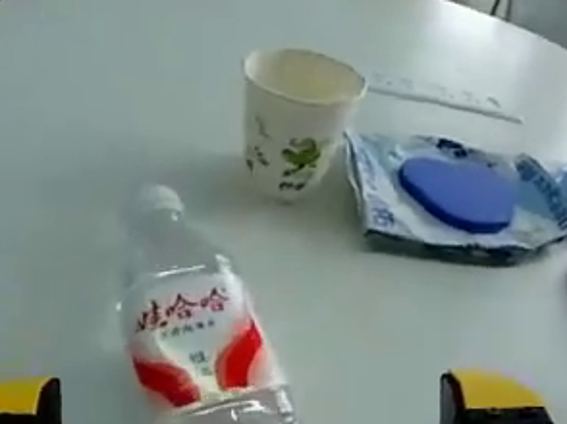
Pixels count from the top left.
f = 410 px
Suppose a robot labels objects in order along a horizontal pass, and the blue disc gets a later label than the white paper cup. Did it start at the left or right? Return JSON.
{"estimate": "left"}

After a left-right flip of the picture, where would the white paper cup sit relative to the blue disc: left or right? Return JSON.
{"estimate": "right"}

